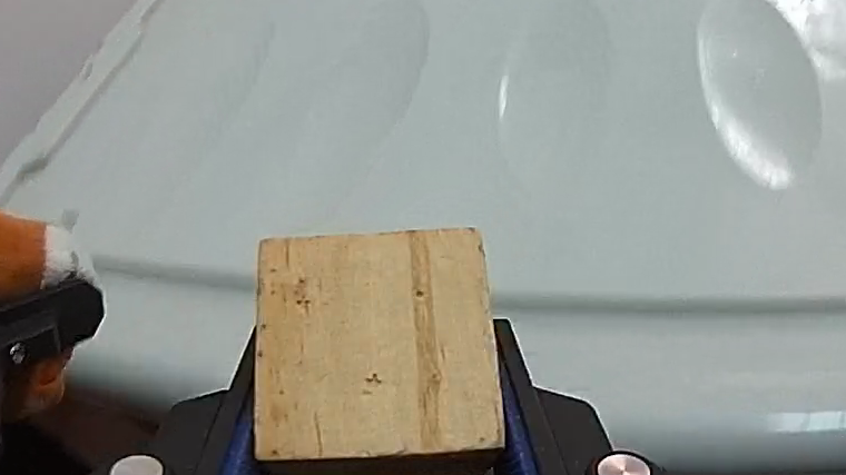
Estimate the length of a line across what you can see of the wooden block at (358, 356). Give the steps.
Actual size ~ 3.5 cm
Edges: (255, 361), (495, 350)
Apparent size = sqrt((495 - 255)**2 + (361 - 350)**2) = 240 px
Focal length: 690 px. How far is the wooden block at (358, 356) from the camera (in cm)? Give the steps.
Depth = focal length * actual size / apparent size = 690 * 3.5 / 240 = 10.1 cm
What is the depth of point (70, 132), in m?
0.477
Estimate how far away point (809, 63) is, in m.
0.340
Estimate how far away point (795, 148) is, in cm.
30.2
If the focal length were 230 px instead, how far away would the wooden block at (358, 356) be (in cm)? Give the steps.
Depth = focal length * actual size / apparent size = 230 * 3.5 / 240 = 3.4 cm
